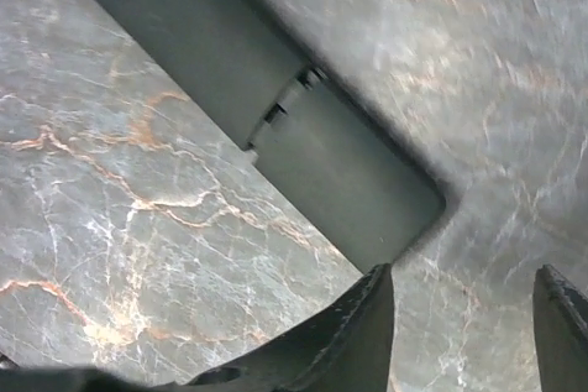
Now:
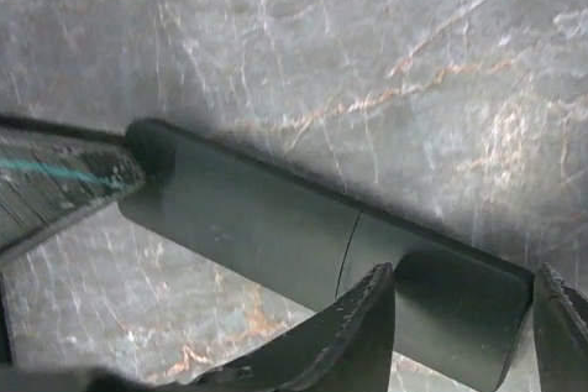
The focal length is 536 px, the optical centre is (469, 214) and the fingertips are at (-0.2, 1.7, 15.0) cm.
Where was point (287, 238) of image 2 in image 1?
[225, 58]
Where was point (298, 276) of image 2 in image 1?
[222, 95]
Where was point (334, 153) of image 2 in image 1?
[288, 11]
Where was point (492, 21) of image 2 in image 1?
out of view
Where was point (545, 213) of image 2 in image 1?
[455, 148]
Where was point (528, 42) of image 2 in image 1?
[504, 0]
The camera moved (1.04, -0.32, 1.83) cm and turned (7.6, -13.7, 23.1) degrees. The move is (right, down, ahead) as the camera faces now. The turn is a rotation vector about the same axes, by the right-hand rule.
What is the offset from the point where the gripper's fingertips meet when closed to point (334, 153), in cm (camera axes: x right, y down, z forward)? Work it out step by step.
Same point in image 1: (288, 11)
Lens distortion: small
Without the rotation = (288, 11) rotated by (-7.6, 13.7, -23.1) degrees = (378, 151)
Disparity in x = 378 - 334 = 44 px
Pixels from centre = 378 - 469 = -91 px
Depth = (focal length × move right - pixels from centre × move ahead) / disparity = (536 × 1.04 - (-91) × 1.83) / 44 = (557.44 - (-166.53)) / 44 = 723.97 / 44 = 16.5 cm
Right of the camera = (x - centre x) × depth / focal length = (334 - 469) × 16.5 / 536 = -4.2 cm
Down from the camera = (y - centre y) × depth / focal length = (153 - 214) × 16.5 / 536 = -1.9 cm
From the fingertips = (right, down, depth) - fingertips = (-4.2, -1.9, 16.5) - (-0.2, 1.7, 15.0) = (-4.0, -3.6, 1.5) cm
Between the fingers? no
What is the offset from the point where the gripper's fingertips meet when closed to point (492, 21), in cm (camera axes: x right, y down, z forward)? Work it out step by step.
Same point in image 1: out of view, so can't triangulate
Depth ≈ 14.3 cm
Right of the camera = (x - centre x) × depth / focal length = (492 - 469) × 14.3 / 536 = 0.6 cm
Down from the camera = (y - centre y) × depth / focal length = (21 - 214) × 14.3 / 536 = -5.1 cm
From the fingertips = (right, down, depth) - fingertips = (0.6, -5.1, 14.3) - (-0.2, 1.7, 15.0) = (0.8, -6.8, -0.7) cm
Between the fingers? no
